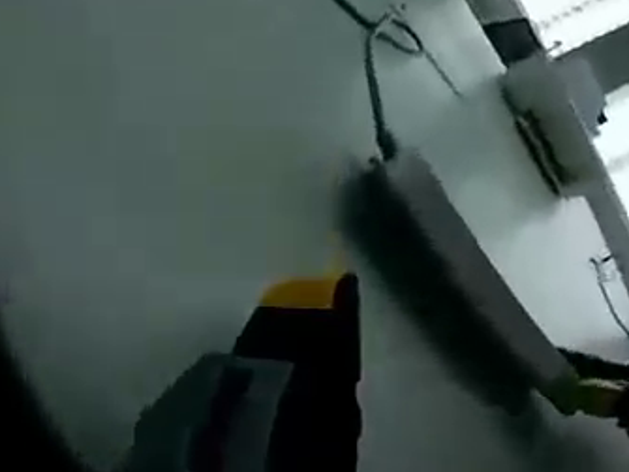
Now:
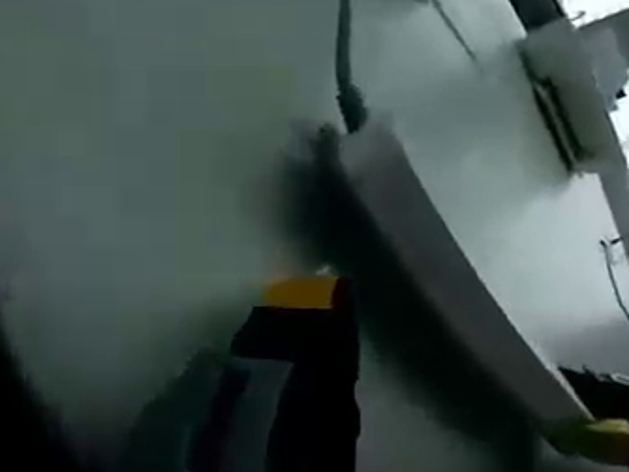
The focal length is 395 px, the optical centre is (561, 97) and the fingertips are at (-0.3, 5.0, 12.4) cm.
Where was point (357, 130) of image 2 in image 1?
[393, 159]
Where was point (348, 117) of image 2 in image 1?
[384, 149]
